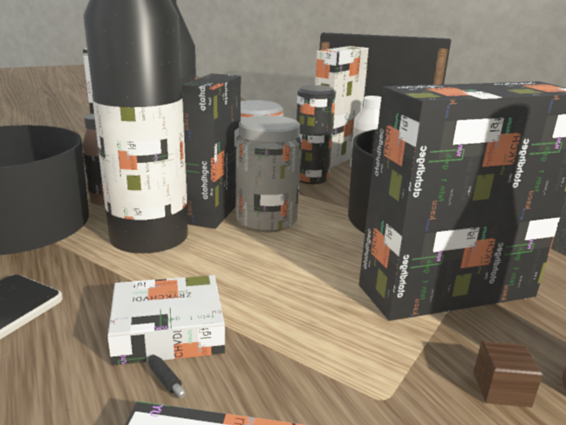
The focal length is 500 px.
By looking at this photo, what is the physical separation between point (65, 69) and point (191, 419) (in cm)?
157.0

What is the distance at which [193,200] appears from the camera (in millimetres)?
579

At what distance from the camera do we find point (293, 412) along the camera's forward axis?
341mm

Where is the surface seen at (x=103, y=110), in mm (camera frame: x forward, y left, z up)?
(472, 171, 97)

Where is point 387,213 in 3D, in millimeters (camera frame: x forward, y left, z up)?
(422, -86, -1)

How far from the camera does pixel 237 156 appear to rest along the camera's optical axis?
0.565 metres

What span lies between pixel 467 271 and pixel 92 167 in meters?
0.447

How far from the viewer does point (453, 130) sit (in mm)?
378

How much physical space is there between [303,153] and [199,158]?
203 millimetres

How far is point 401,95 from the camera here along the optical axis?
0.385 metres

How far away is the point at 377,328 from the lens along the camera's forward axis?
1.406ft

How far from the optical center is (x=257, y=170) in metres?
0.549

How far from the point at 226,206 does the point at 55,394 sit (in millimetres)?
313

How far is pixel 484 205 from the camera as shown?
1.371 feet

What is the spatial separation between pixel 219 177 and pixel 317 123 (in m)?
0.188

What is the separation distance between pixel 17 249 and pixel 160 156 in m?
0.184

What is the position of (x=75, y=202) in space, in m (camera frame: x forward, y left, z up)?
(0.556, 0.233, 0.011)

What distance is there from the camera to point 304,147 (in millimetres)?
712
